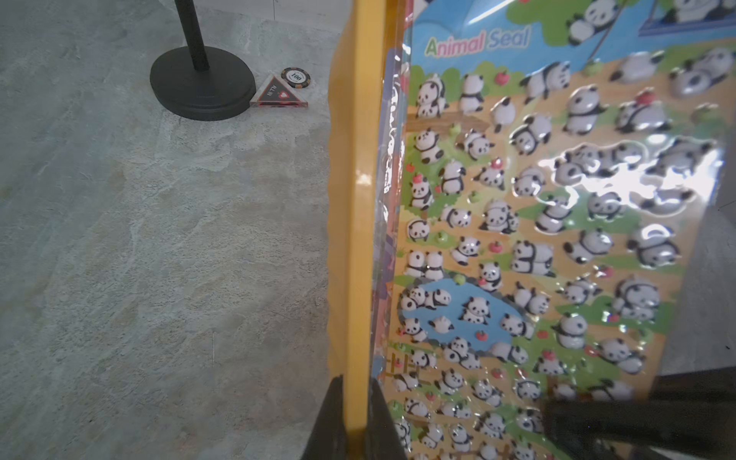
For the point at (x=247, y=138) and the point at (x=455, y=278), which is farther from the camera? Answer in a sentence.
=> Of the point at (x=247, y=138) and the point at (x=455, y=278), the camera is farther from the point at (x=247, y=138).
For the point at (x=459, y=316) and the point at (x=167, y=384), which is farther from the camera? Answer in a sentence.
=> Of the point at (x=459, y=316) and the point at (x=167, y=384), the camera is farther from the point at (x=167, y=384).
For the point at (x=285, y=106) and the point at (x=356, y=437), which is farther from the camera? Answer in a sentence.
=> Of the point at (x=285, y=106) and the point at (x=356, y=437), the camera is farther from the point at (x=285, y=106).
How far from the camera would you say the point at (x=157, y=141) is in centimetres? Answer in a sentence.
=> Measured from the camera, the point at (x=157, y=141) is 25.8 centimetres away.
